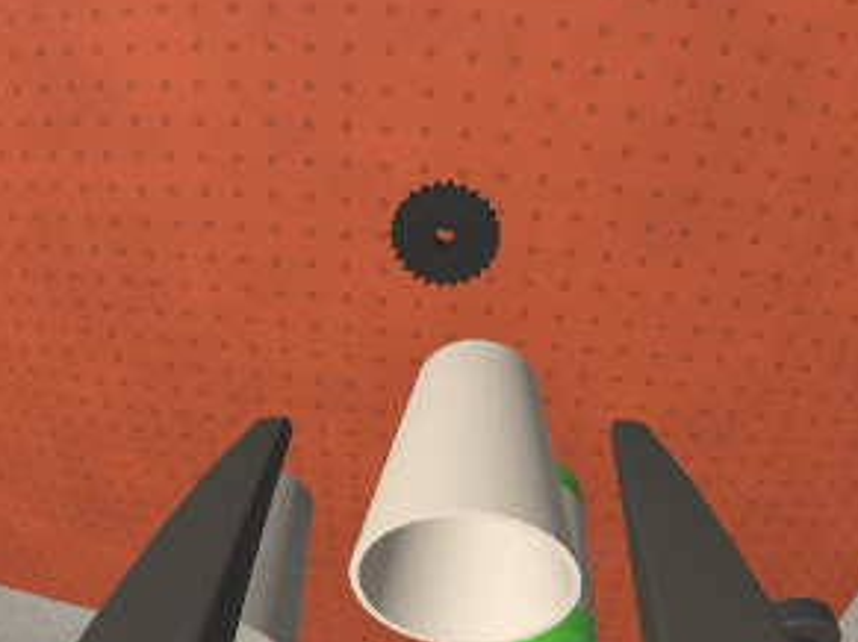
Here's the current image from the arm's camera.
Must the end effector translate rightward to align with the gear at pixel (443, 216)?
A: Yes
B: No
B
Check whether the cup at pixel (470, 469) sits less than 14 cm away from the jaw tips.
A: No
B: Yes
B
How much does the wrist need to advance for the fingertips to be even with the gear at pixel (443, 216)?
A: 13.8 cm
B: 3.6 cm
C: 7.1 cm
A
